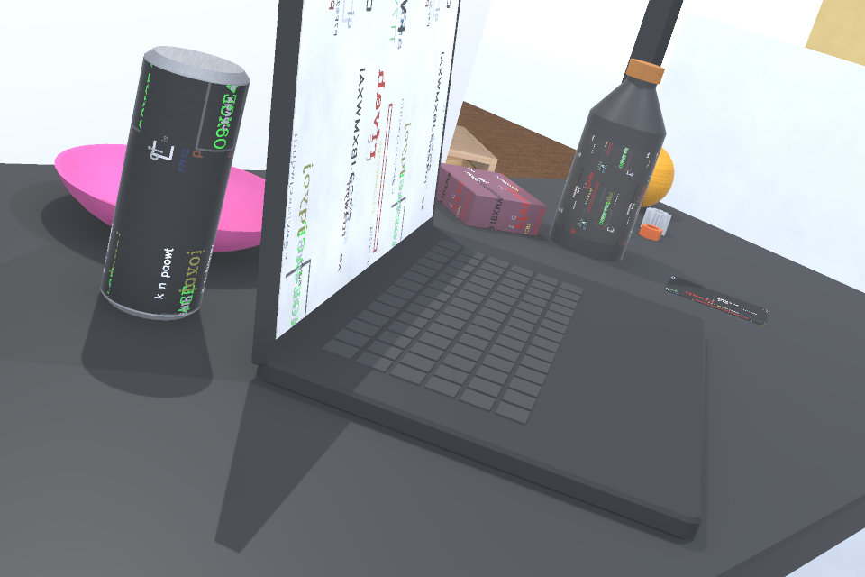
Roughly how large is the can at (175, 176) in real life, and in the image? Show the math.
True size ≈ 13.8 cm
Edge pixels: (147, 317), (200, 52)
Apparent size = √((200 − 147)² + (317 − 52)²) = 270 px
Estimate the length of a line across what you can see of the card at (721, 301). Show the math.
True size ≈ 8.6 cm
Edge pixels: (667, 282), (766, 318)
Apparent size = √((766 − 667)² + (318 − 282)²) = 105 px
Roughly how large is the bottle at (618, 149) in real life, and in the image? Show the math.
True size ≈ 16.8 cm
Edge pixels: (582, 254), (648, 63)
Apparent size = √((648 − 582)² + (254 − 63)²) = 202 px
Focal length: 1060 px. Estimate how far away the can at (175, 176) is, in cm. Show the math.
Distance = focal length × true size ÷ apparent size = 1060 × 13.8 ÷ 270 = 54.2 cm
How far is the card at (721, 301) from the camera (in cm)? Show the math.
Distance = focal length × true size ÷ apparent size = 1060 × 8.6 ÷ 105 = 86.8 cm
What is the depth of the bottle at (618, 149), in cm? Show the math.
Distance = focal length × true size ÷ apparent size = 1060 × 16.8 ÷ 202 = 88.2 cm
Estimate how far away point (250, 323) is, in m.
0.586
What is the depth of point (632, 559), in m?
0.463
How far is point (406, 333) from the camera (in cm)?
60.0
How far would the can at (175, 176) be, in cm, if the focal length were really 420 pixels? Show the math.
Distance = focal length × true size ÷ apparent size = 420 × 13.8 ÷ 270 = 21.5 cm
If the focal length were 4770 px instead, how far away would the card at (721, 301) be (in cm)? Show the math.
Distance = focal length × true size ÷ apparent size = 4770 × 8.6 ÷ 105 = 390.7 cm
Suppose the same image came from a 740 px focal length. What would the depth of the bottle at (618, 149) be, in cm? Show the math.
Distance = focal length × true size ÷ apparent size = 740 × 16.8 ÷ 202 = 61.5 cm
